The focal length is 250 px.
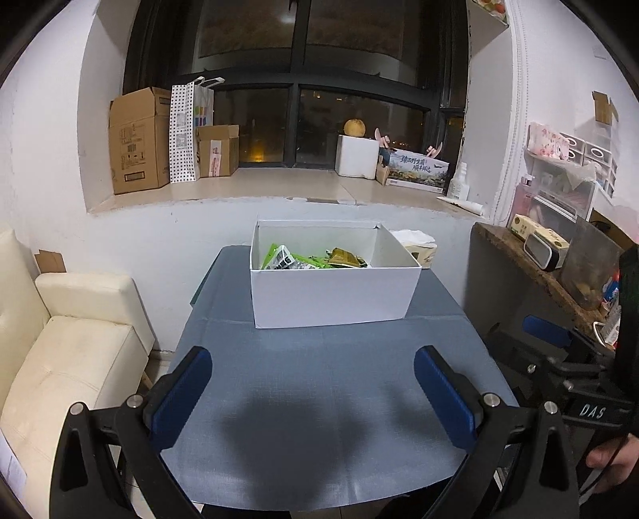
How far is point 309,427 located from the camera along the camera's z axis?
26.9cm

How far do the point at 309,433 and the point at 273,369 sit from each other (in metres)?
0.113

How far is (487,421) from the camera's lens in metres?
0.055

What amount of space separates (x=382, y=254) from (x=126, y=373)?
875 mm

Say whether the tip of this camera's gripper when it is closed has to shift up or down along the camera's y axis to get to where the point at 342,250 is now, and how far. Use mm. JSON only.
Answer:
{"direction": "up", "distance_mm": 92}

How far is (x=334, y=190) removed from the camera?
2.444 feet

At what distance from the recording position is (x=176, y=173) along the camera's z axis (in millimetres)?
768

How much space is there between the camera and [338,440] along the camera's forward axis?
25.6 centimetres

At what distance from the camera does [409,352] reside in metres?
0.386

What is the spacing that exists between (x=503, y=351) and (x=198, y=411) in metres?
0.338

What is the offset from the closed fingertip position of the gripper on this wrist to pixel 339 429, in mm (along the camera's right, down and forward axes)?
(32, 161, 139)

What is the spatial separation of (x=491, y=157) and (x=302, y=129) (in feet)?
2.755

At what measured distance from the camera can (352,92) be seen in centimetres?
90.3

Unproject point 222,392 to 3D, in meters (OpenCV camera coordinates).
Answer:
(-0.129, 0.161, 0.297)

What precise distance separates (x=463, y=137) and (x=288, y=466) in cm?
121.2

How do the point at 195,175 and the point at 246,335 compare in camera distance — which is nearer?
the point at 246,335

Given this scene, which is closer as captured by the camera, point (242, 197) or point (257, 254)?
point (257, 254)

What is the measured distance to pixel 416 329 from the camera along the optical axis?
435 mm

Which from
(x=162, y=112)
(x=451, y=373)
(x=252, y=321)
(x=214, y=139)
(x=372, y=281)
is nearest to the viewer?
(x=451, y=373)

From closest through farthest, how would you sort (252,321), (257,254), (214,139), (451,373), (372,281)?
1. (451,373)
2. (372,281)
3. (252,321)
4. (257,254)
5. (214,139)

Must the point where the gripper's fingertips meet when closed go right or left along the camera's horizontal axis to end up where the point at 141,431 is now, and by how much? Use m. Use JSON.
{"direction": "left", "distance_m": 0.053}

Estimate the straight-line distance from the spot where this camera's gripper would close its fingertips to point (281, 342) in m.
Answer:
0.274

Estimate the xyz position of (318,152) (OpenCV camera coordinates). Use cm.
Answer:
(1.5, -60.1, 108.2)

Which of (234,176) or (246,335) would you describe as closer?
(246,335)

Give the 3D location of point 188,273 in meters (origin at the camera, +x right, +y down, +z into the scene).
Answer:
(-0.409, -0.009, 0.722)

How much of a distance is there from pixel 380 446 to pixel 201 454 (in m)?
0.222

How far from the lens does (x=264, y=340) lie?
1.272 feet
